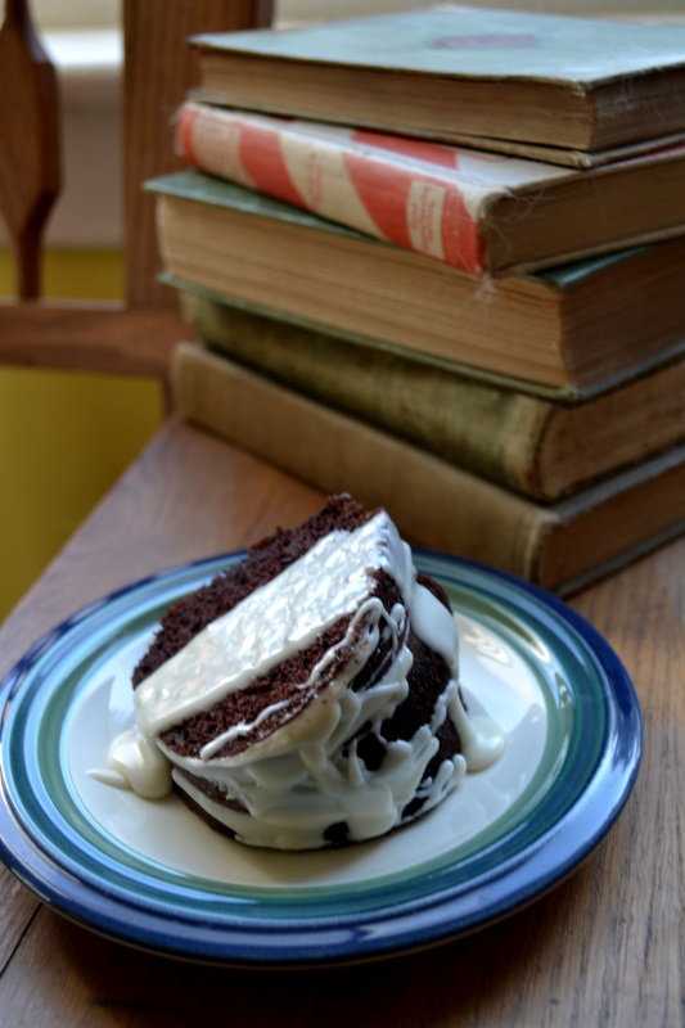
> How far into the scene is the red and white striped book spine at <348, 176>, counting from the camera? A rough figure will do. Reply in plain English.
The depth of the red and white striped book spine at <348, 176> is 0.87 m.
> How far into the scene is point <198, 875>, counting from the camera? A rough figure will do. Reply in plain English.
The depth of point <198, 875> is 0.68 m.
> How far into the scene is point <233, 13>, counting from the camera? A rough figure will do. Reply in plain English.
The depth of point <233, 13> is 1.08 m.
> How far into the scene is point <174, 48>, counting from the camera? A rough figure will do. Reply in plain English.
The depth of point <174, 48> is 1.10 m.
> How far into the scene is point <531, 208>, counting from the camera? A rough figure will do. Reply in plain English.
The depth of point <531, 208> is 0.78 m.
